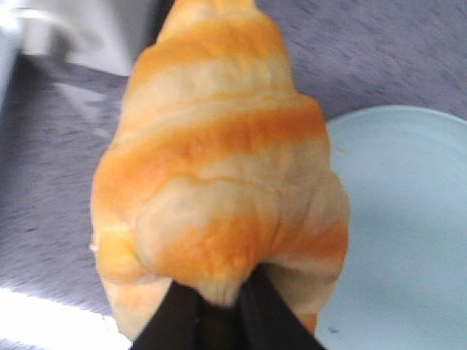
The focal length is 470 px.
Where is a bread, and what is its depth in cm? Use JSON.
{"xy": [217, 162], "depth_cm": 10.1}
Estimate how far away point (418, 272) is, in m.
0.301
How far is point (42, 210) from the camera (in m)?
0.292
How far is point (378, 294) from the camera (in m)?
0.296
